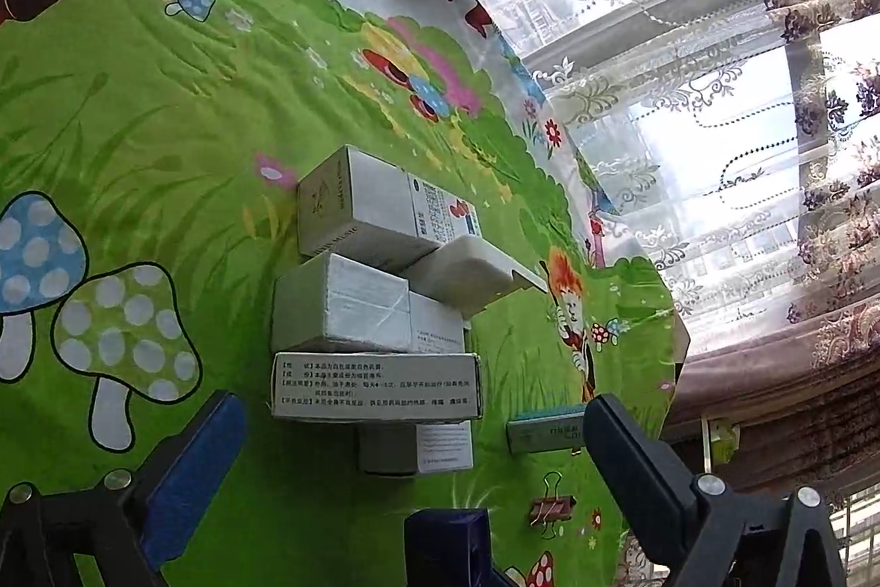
Estimate the width of the long printed box located at x=373, y=386: is it below 1 cm? (yes/no) No
Answer down or up: on screen, which way is the long printed box located at x=373, y=386 from the blue case located at x=446, y=540? Up
